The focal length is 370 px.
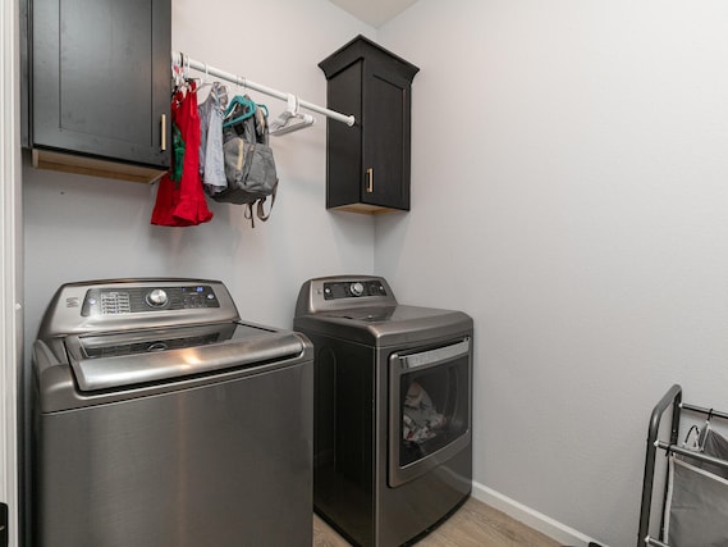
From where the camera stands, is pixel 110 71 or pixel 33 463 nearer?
pixel 33 463

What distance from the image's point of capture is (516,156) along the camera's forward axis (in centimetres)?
172

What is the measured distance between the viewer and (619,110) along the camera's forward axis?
142 cm

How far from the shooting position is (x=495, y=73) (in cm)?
180

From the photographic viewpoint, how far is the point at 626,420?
1.42 meters

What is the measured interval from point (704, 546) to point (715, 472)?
0.76ft

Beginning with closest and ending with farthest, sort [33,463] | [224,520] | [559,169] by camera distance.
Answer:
[33,463], [224,520], [559,169]

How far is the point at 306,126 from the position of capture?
1677mm

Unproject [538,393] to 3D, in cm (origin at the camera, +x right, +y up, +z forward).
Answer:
(79, -55, 166)

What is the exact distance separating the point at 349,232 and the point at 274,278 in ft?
1.94

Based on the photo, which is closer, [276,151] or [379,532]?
[379,532]

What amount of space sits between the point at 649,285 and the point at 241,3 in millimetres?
2207

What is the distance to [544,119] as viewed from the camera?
1630mm

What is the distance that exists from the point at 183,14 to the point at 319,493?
2.27m

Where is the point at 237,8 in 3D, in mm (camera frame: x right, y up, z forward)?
(-620, 1295, 1786)

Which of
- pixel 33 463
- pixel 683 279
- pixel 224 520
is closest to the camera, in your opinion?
pixel 33 463

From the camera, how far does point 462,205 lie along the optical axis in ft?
6.36

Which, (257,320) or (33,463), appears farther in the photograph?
(257,320)

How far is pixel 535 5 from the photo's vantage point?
1.66m

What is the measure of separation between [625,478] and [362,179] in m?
1.73

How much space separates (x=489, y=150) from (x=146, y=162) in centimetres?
151

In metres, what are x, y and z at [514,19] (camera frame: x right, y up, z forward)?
(0.72, 1.20, 1.73)

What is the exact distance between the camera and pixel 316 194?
2.13 meters
